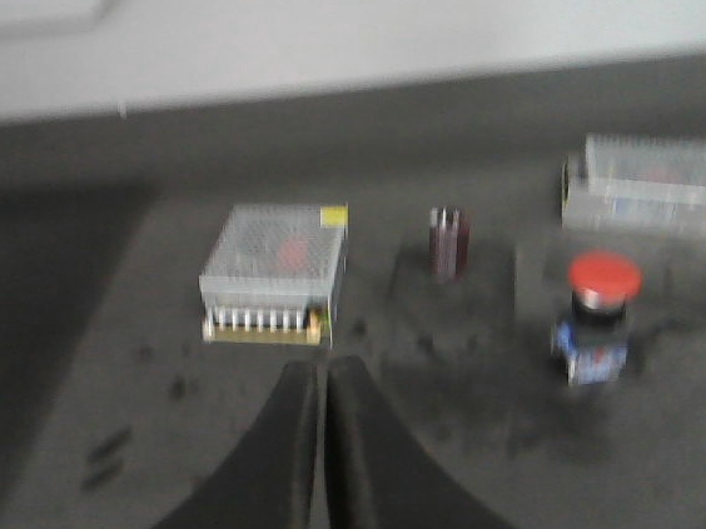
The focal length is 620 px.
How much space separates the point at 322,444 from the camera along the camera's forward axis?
375 millimetres

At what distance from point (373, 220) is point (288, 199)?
0.095 metres

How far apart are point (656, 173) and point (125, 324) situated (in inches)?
18.10

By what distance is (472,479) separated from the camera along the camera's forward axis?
1.150ft

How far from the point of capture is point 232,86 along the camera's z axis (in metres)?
0.867

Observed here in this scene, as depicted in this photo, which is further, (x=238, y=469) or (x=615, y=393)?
(x=615, y=393)

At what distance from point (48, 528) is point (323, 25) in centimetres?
69.8

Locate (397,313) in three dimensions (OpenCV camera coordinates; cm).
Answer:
(3.3, 3.7, 46.7)

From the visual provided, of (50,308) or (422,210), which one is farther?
(422,210)

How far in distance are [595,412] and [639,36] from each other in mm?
736

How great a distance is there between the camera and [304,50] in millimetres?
853

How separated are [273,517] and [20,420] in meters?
0.393

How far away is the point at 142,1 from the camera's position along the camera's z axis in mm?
780

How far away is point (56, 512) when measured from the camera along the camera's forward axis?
1.123 ft

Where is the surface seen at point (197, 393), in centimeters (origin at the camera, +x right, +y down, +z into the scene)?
(-10.3, 8.5, 40.8)

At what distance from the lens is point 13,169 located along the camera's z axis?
0.703 metres

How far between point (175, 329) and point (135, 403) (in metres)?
0.072

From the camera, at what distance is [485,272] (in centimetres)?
50.4

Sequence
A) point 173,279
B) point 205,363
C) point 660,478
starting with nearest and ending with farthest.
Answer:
point 660,478 < point 205,363 < point 173,279

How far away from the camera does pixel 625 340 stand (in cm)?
39.3

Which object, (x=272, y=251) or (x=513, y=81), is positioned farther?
(x=513, y=81)

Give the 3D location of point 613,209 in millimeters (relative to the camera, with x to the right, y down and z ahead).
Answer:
(221, -47, 537)

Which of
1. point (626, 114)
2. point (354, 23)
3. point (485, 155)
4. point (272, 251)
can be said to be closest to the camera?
point (272, 251)
